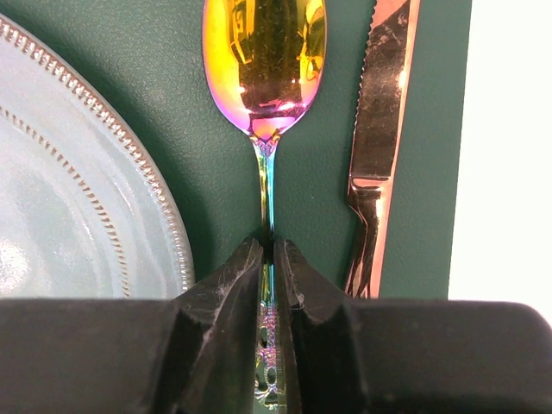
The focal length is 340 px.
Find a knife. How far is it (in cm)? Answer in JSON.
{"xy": [388, 60], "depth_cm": 13.2}
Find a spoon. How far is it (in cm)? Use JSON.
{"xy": [263, 45], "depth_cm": 11.4}
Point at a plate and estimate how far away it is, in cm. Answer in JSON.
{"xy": [92, 228], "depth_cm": 13.4}
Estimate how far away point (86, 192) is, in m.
0.13
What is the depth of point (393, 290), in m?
0.17
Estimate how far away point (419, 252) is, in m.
0.16
